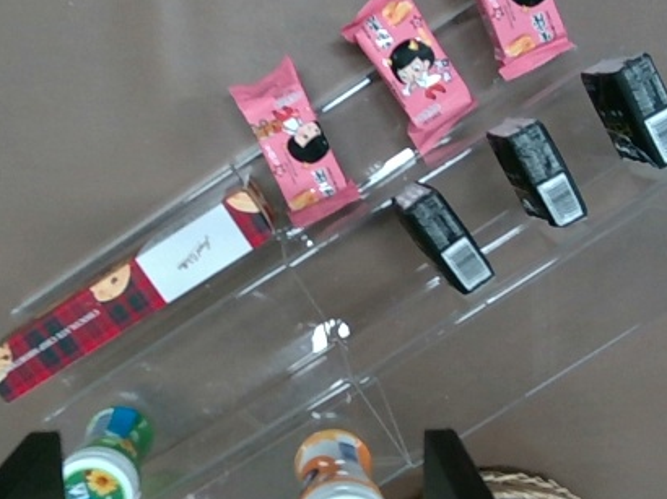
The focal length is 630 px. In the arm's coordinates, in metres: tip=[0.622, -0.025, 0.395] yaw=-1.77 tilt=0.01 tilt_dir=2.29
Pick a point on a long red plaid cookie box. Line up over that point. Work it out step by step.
Long red plaid cookie box: at (127, 303)
Where the gripper would land: (283, 221)
Error right in the image ≈ -0.111 m
Error up in the image ≈ -0.044 m
Image right, in the arm's axes = (cos(yaw), sin(yaw)) = (cos(-1.77), sin(-1.77)) = (-0.198, -0.980)
Image up, in the arm's axes = (-sin(yaw), cos(yaw)) = (0.980, -0.198)
Move = error right * image right + error up * image up = -0.111 * (-0.198, -0.980) + (-0.044) * (0.980, -0.198) = (-0.021, 0.117) m
Goal = tip + move = (0.622, -0.025) + (-0.021, 0.117) = (0.601, 0.092) m
Length of the move = sqrt((-0.021)^2 + 0.117^2) = 0.119 m
Already lined up (within 0.02 m)? 0.119 >= 0.02, so no
